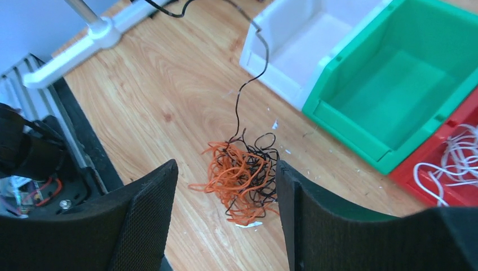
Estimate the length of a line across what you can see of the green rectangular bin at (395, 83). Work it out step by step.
Actual size ≈ 12.2 cm
Edge pixels: (358, 35), (447, 116)
Size in pixels = √((447 − 358)² + (116 − 35)²) = 120 px
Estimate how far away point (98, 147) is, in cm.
42.1
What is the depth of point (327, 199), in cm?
8.6
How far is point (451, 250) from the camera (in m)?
0.033
